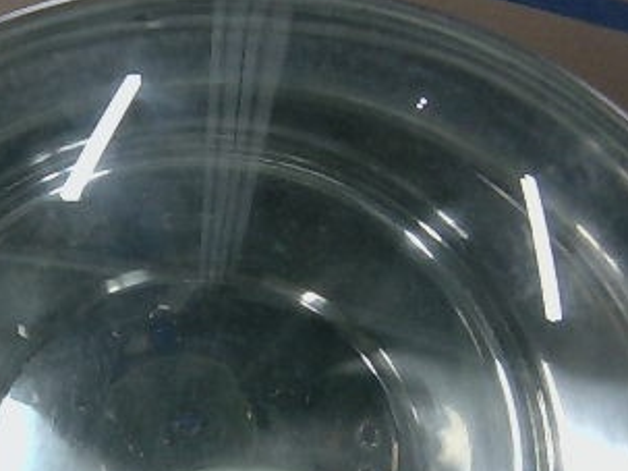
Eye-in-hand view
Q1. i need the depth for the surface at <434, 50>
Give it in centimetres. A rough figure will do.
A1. 20 cm.

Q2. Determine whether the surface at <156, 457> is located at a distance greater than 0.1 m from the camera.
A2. Yes.

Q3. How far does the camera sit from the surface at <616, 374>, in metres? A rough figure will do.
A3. 0.20 m.

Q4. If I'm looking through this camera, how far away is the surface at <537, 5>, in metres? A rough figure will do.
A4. 0.34 m.

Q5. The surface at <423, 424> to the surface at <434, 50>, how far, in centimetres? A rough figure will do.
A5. 10 cm.

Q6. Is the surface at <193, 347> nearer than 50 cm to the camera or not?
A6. Yes.

